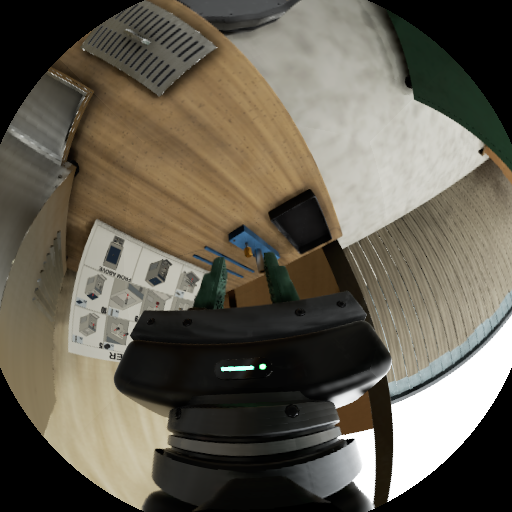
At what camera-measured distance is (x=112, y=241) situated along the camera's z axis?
26.3 centimetres

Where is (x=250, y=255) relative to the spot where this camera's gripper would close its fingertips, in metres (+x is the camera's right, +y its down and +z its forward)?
(-0.001, -0.008, 0.192)

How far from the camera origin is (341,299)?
0.072 meters

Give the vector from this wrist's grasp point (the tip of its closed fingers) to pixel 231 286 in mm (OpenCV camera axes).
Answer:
(-80, 105, 446)

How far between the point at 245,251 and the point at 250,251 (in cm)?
1.1

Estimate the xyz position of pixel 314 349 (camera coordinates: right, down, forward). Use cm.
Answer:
(2.1, 3.3, 5.0)

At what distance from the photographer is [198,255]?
413 millimetres

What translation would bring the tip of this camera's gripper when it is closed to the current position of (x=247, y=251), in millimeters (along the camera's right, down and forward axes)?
(-7, -17, 189)

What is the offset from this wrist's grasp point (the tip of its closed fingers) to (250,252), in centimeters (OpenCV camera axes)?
(-0.1, -1.5, 18.9)

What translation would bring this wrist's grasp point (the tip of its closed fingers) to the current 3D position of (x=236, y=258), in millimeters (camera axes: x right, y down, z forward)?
(-42, -1, 294)

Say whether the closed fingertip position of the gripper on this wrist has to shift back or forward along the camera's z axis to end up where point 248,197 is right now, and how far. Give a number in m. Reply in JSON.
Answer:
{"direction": "forward", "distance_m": 0.130}

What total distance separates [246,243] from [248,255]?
0.031 metres

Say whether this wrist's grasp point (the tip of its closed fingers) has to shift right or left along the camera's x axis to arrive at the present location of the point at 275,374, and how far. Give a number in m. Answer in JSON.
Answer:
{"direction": "right", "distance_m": 0.017}

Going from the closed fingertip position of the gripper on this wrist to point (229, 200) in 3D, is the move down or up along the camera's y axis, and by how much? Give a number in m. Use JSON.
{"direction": "up", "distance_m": 0.108}

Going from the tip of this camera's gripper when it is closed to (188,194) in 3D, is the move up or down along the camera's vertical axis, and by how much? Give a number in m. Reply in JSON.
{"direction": "up", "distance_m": 0.113}

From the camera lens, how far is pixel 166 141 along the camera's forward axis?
173 millimetres

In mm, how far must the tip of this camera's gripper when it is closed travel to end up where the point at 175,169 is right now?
187

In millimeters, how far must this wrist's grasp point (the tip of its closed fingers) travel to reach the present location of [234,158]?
167

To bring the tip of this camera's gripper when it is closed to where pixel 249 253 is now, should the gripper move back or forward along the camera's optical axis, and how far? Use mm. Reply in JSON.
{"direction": "forward", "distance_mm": 186}
